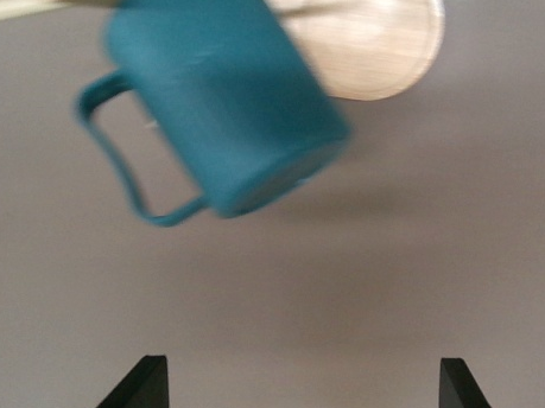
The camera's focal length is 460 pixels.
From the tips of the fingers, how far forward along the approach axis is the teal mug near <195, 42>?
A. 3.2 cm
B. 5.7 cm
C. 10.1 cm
A
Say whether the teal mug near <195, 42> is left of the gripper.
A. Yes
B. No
A
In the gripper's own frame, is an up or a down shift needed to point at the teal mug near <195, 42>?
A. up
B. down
A
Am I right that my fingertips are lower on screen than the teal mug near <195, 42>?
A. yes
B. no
A
